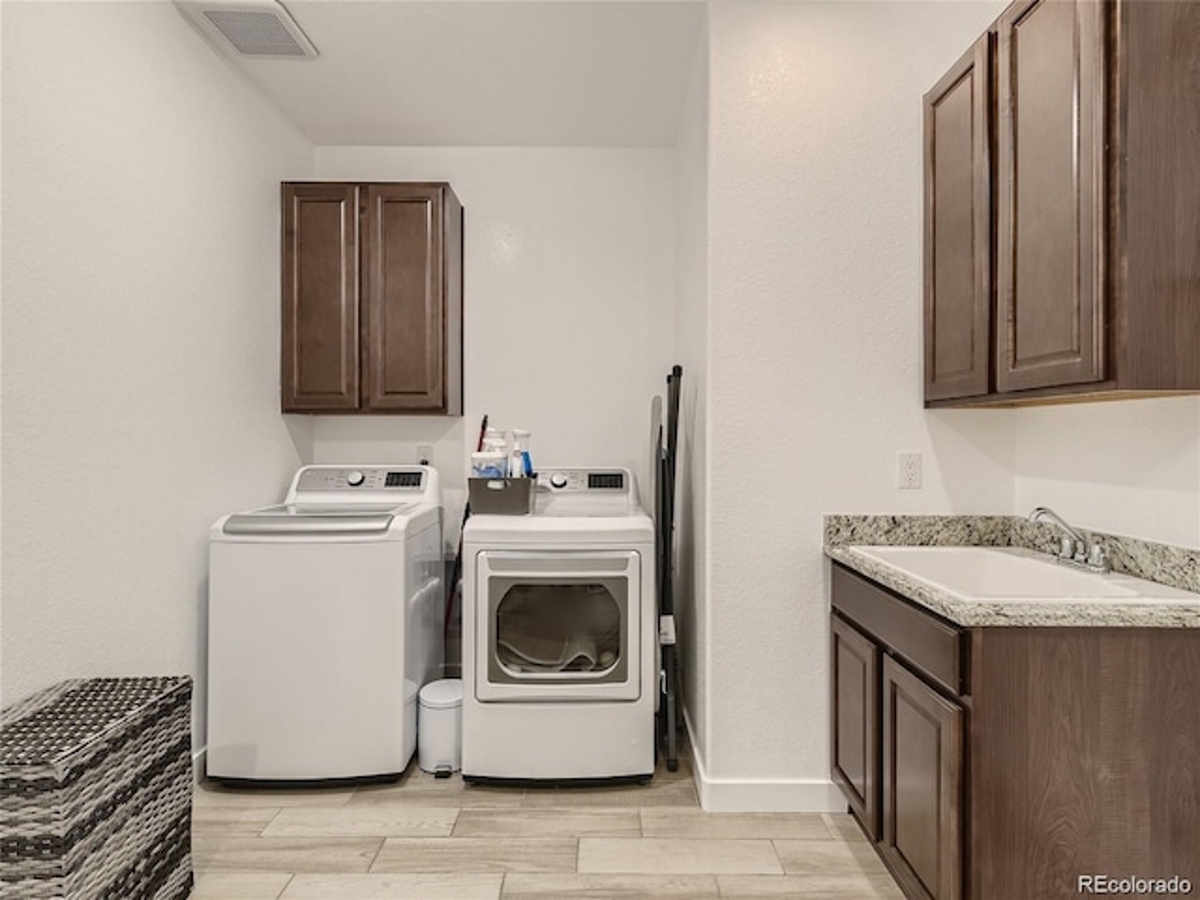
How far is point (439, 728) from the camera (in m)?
2.90
